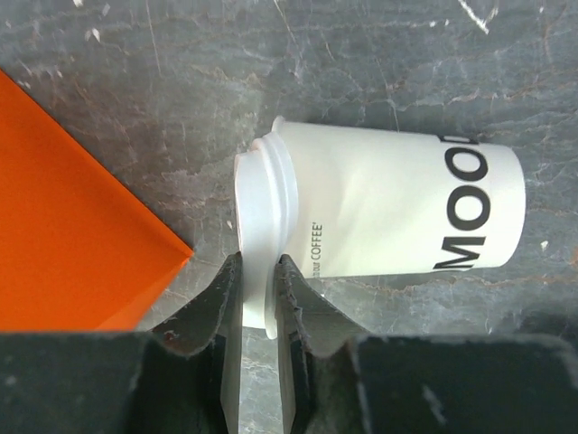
Q: What depth would a depth sensor at the camera report for the point at (362,268)?
A: 17.4 centimetres
Q: Let me know whether the point at (125,313) is farther from the camera than 9 centimetres.
A: Yes
Q: Report the depth value at the point at (356,137).
A: 17.7 centimetres
Q: Range to the point at (200,105)?
A: 25.4 centimetres
